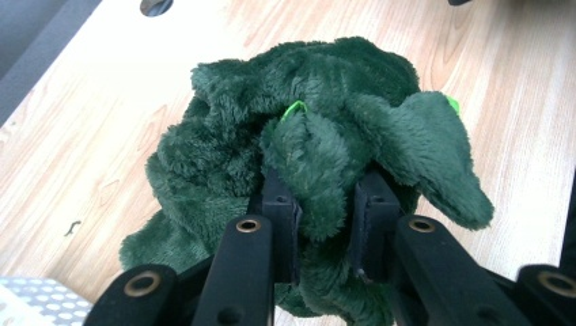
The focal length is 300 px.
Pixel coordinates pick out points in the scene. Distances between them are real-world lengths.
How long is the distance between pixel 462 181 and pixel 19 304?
0.972 ft

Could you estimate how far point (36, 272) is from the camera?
0.969ft

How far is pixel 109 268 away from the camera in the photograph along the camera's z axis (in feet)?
0.94

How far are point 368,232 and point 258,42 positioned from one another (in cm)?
33.0

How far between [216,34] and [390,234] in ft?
1.20

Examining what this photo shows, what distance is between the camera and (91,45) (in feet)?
1.28

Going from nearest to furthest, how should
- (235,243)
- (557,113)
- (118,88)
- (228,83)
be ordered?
(235,243) < (228,83) < (557,113) < (118,88)

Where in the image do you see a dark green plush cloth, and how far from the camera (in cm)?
[299, 169], 8.4 cm

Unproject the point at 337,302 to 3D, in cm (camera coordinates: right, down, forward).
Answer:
(1.5, 4.2, 8.9)

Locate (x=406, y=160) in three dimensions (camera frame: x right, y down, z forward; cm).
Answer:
(3.2, -0.1, 7.9)

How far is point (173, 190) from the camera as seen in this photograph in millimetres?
97

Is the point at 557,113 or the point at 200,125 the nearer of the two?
the point at 200,125

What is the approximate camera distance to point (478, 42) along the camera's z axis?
1.044 feet

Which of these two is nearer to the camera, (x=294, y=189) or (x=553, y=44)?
(x=294, y=189)

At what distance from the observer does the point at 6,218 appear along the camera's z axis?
0.32 m

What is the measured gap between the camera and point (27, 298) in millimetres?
225

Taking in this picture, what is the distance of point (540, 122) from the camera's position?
28.1cm

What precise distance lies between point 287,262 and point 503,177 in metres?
0.28
